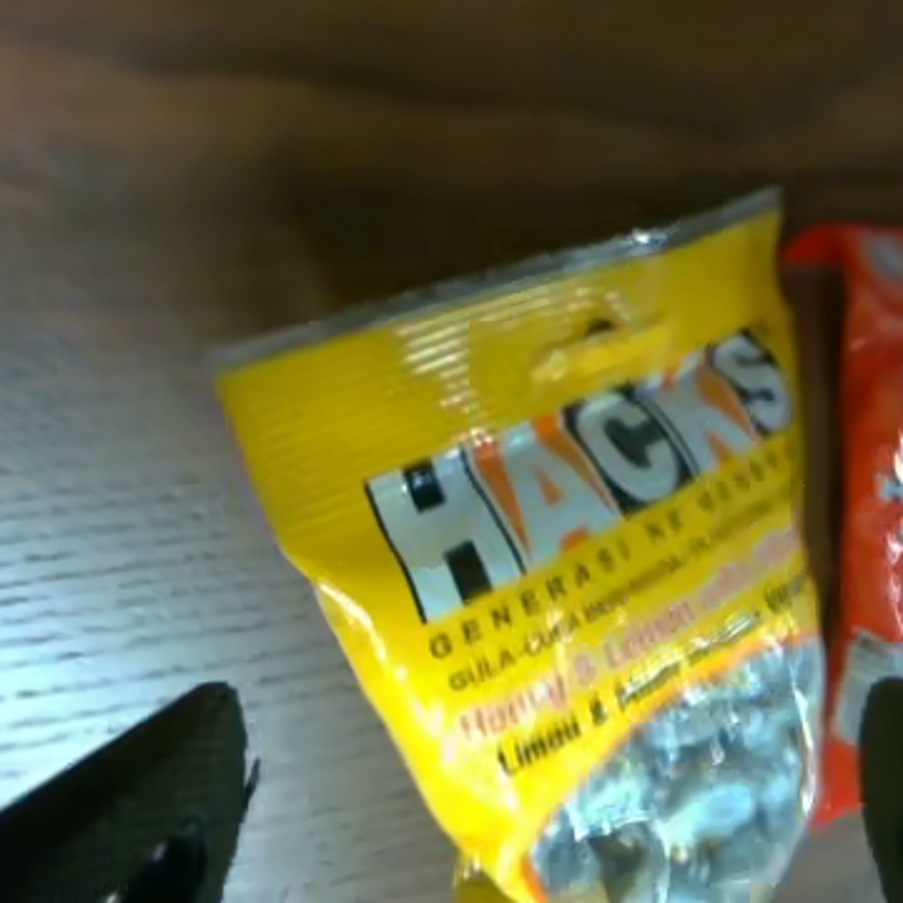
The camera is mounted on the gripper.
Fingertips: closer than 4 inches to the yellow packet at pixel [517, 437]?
Yes.
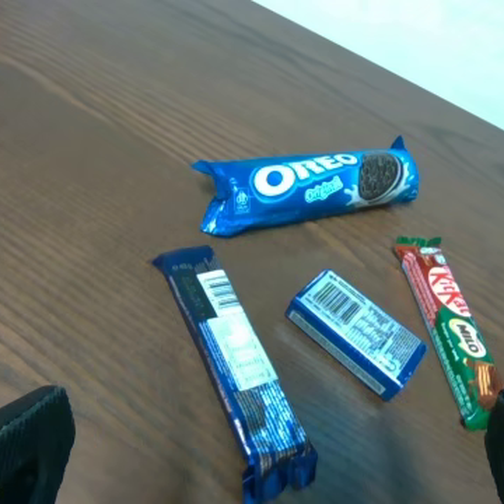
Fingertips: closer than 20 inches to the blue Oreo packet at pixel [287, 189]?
Yes.
